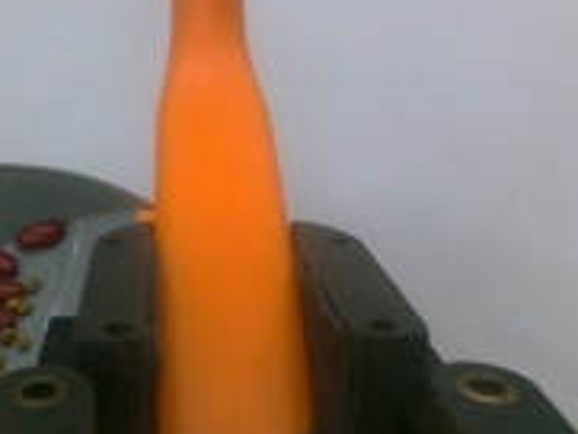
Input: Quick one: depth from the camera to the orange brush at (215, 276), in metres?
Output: 0.099 metres from the camera.
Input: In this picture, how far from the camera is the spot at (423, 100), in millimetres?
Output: About 273 millimetres from the camera.
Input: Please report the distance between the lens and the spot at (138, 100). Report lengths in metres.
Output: 0.275 metres or so.
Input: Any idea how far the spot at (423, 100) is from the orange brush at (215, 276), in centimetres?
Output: ~19.0 centimetres
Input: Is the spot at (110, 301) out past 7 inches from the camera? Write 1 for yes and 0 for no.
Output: 0
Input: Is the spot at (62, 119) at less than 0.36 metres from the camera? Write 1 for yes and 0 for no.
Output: 1
